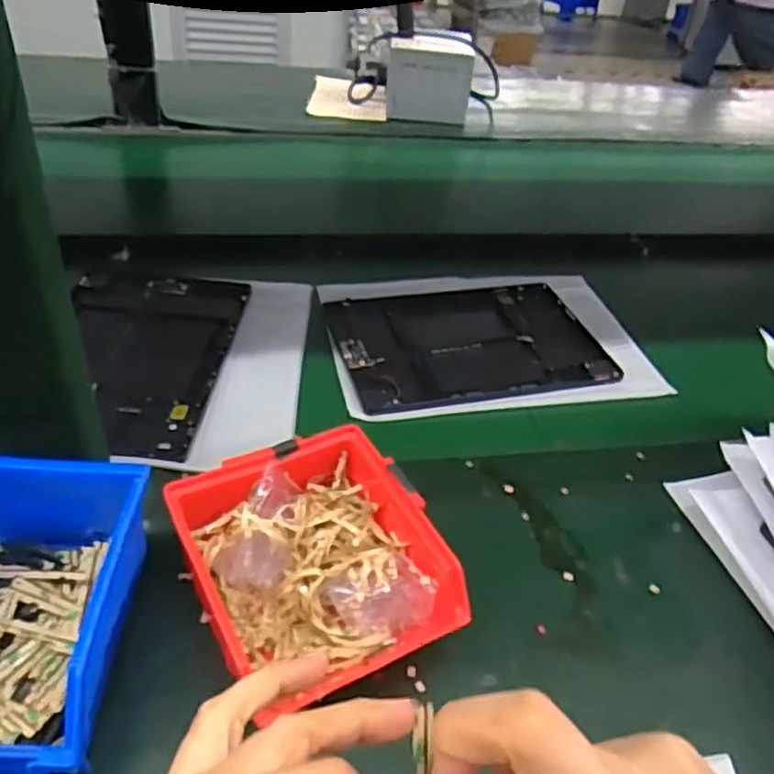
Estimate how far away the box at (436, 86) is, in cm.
106.8
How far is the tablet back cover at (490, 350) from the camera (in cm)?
63.3
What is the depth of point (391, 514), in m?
0.350
